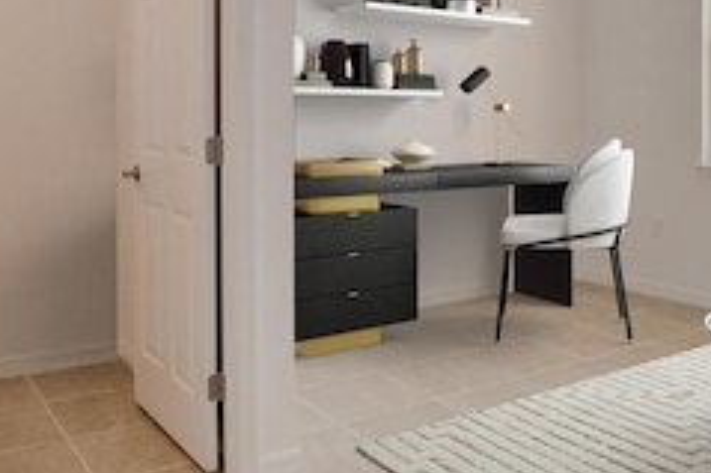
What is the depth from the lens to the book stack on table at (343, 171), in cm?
373.6
